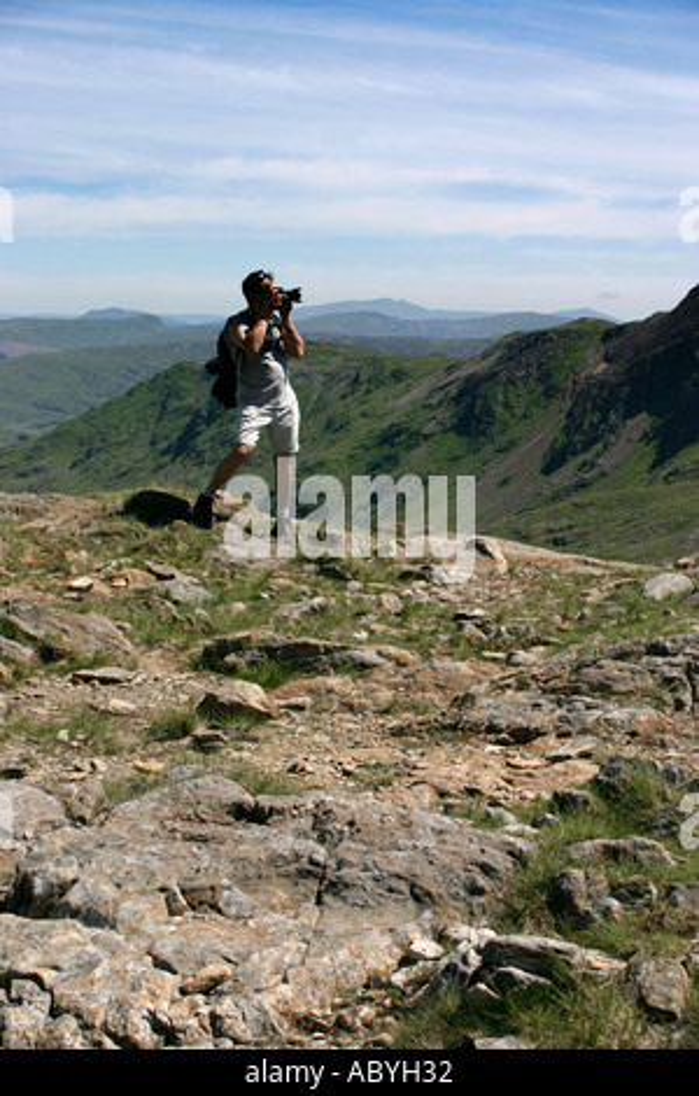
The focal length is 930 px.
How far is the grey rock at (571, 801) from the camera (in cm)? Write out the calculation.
Edge pixels: (551, 801), (592, 801)
Physical size ≈ 28.4 cm
Apparent size = 592 - 551 = 41 px
Distance = focal length * physical size / apparent size = 930 * 28.4 / 41 = 644.2 cm
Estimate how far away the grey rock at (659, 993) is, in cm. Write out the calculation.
Edge pixels: (662, 957), (662, 1019)
Physical size ≈ 27.3 cm
Apparent size = 1019 - 957 = 62 px
Distance = focal length * physical size / apparent size = 930 * 27.3 / 62 = 409.5 cm
